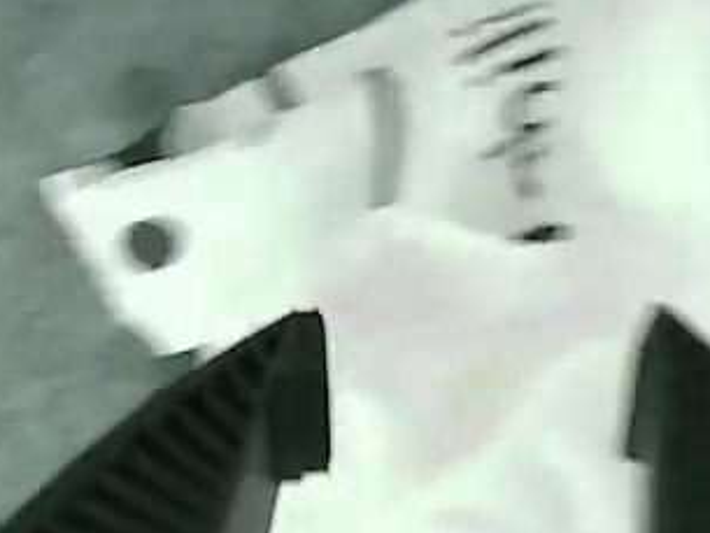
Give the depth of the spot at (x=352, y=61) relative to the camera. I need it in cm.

20.1

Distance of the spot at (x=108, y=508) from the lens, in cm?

9.9

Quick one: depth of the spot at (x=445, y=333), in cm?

19.5

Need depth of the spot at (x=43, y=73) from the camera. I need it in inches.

8.2

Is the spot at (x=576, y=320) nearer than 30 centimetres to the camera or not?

Yes

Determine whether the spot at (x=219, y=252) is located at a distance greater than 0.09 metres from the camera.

Yes

